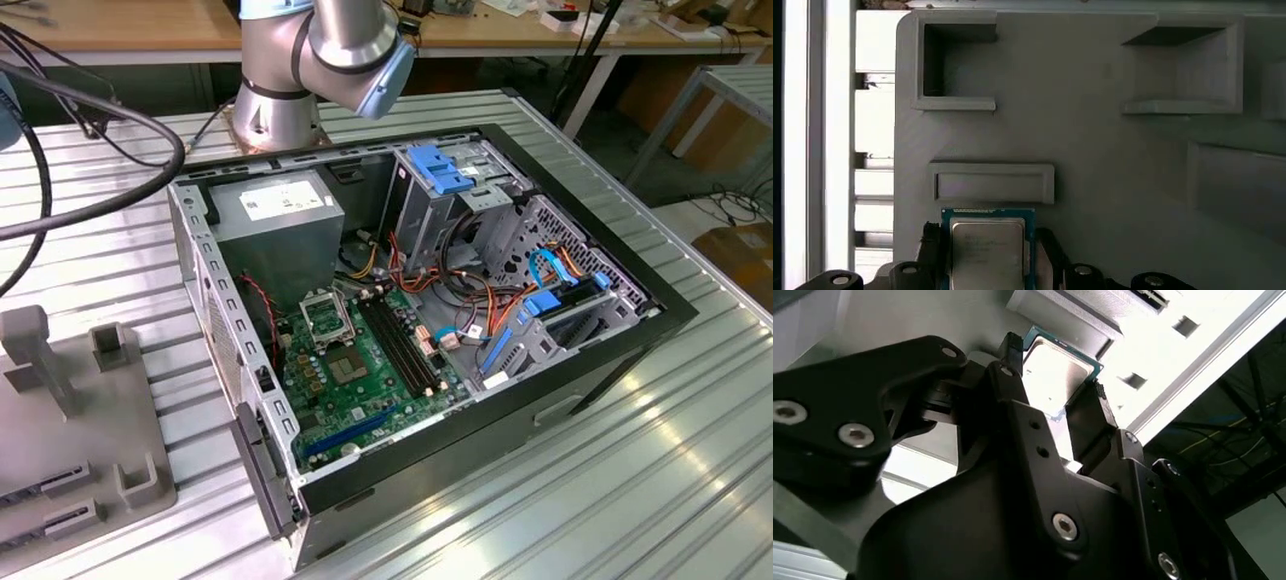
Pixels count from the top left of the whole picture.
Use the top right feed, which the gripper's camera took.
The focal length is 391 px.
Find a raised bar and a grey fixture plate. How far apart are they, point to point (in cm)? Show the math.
Raised bar: pixel (992, 182), depth ≈ 17.8 cm
Grey fixture plate: pixel (1101, 141), depth ≈ 18.6 cm
Gap in the image plane ≈ 5.6 cm
Depth gap = 18.6 - 17.8 = 0.8 cm
Distance = √(gap in the image plane² + depth gap²) = √(5.6² + 0.8²) = 5.7 cm
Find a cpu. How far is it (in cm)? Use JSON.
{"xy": [985, 257], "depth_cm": 15.5}
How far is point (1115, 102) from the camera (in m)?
0.185
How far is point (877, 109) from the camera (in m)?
0.196
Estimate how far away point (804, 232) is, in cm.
19.7
